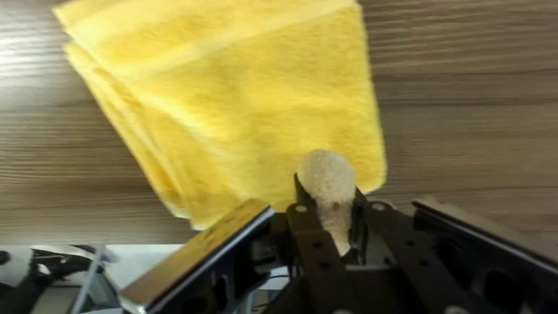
- lens-to-yellow towel @ (262, 100) distance (millimeters): 214
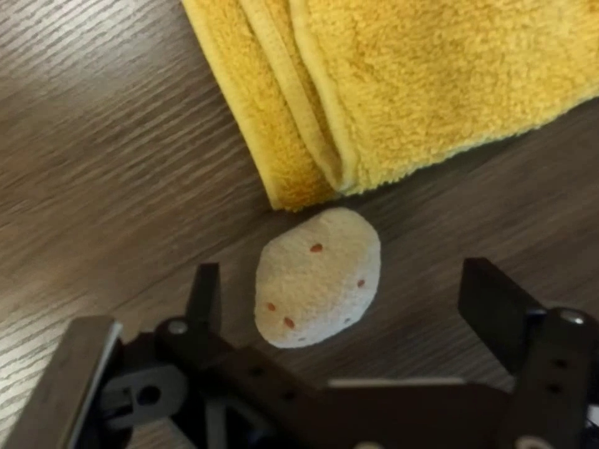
- lens-to-spot at (68, 163) distance (millimeters): 169
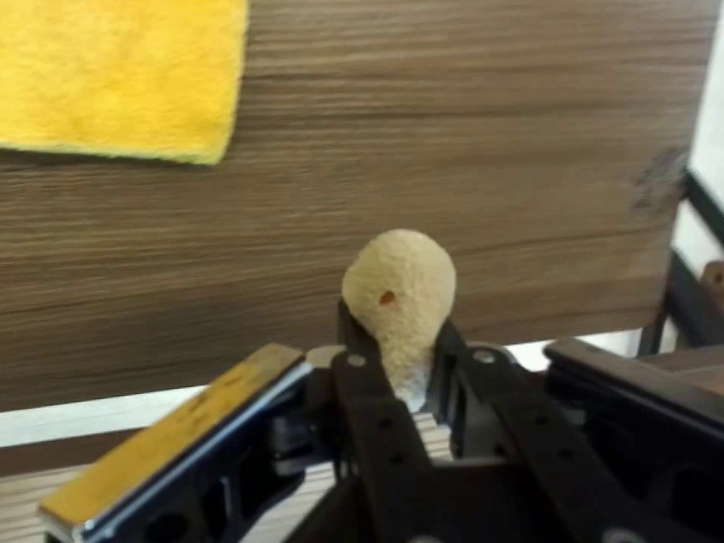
- lens-to-towel @ (44, 72) distance (millimeters): 223
